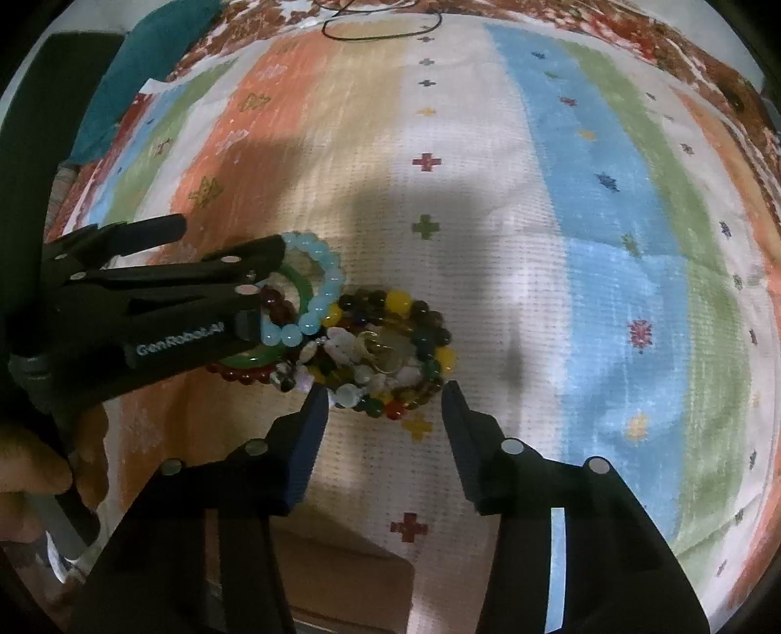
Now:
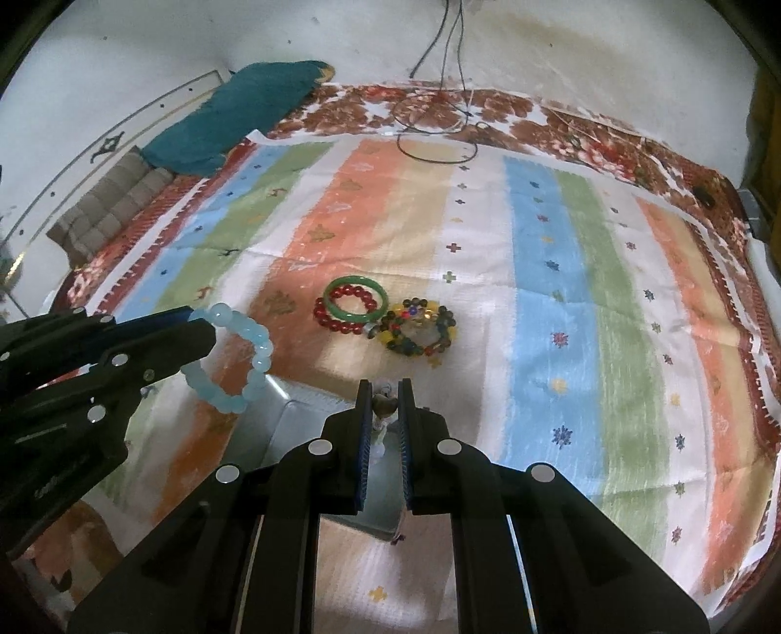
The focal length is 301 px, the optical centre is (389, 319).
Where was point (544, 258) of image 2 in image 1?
[591, 168]
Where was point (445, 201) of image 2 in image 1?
[403, 86]
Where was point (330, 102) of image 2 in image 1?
[239, 16]
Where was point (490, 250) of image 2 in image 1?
[497, 159]
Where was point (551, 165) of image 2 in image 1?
[552, 34]
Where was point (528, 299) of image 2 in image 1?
[588, 258]
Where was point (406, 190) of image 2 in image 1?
[336, 84]
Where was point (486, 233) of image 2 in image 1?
[484, 127]
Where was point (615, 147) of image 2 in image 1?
[624, 22]
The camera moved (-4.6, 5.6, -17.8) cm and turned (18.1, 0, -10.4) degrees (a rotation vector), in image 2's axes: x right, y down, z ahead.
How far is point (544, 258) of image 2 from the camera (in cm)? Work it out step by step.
In image 1: (591, 168)
Lens distortion: too large to triangulate
Depth ≈ 37.1 cm
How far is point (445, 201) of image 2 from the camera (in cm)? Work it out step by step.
In image 1: (403, 86)
Lens distortion: too large to triangulate
Depth ≈ 45.0 cm
